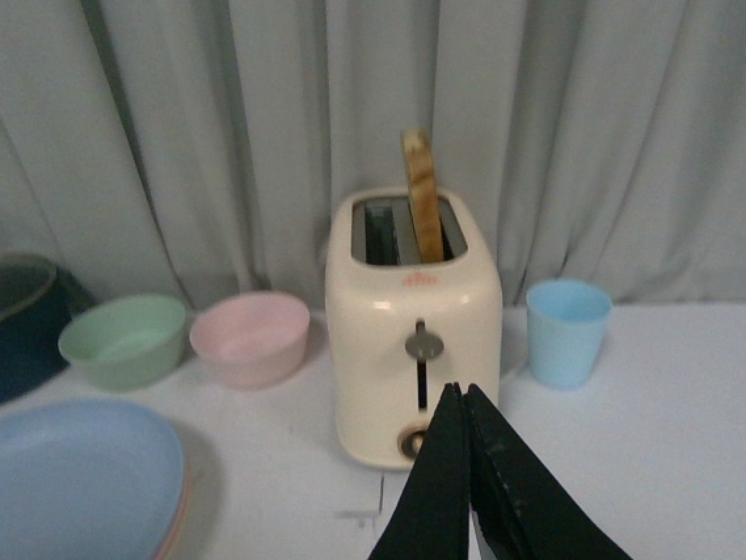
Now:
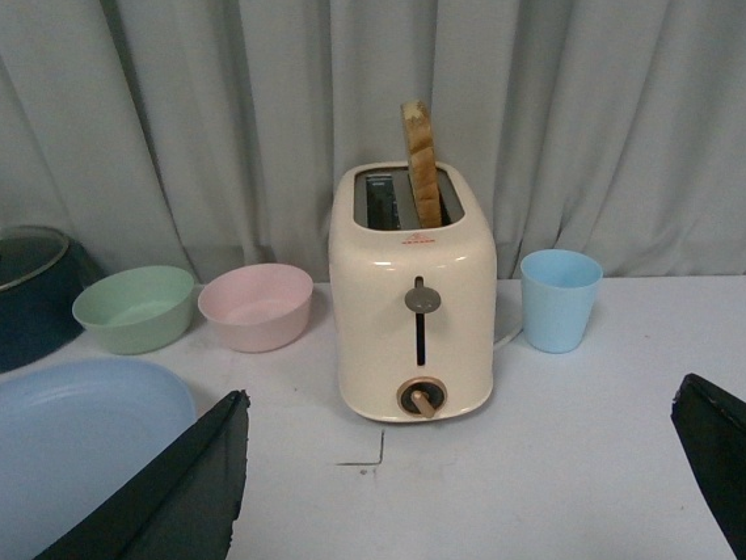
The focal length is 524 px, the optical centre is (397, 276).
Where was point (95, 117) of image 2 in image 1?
[83, 143]
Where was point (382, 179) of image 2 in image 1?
[381, 209]
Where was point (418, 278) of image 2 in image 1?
[420, 322]
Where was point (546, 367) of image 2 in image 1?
[553, 404]
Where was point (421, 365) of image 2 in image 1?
[422, 410]
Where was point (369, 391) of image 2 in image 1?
[368, 437]
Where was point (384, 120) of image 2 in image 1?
[384, 145]
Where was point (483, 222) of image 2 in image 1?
[486, 256]
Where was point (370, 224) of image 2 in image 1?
[368, 258]
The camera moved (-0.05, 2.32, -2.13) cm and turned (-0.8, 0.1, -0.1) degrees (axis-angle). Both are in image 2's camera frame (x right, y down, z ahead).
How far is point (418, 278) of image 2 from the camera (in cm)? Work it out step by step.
Same point in image 1: (420, 322)
Lens distortion: small
Corrected for the turn = (420, 322) rotated by (0.8, -0.1, 0.1) degrees = (419, 315)
Shift in y = 315 − 278 = 37 px
Pixels from centre = 315 − 276 = 39 px
Depth = (focal length × move down − pixels from centre × move ahead) / shift = (524 × 2.32 − 39 × (-2.13)) / 37 = (1215.68 − (-83.07)) / 37 = 1298.75 / 37 = 35.1 cm
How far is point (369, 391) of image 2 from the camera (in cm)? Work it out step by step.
Same point in image 1: (368, 437)
Lens distortion: small
Corrected for the turn = (368, 437) rotated by (0.8, -0.1, 0.1) degrees = (367, 429)
Shift in y = 429 − 391 = 38 px
Pixels from centre = 429 − 276 = 153 px
Depth = (focal length × move down − pixels from centre × move ahead) / shift = (524 × 2.32 − 153 × (-2.13)) / 38 = (1215.68 − (-325.89)) / 38 = 1541.57 / 38 = 40.6 cm
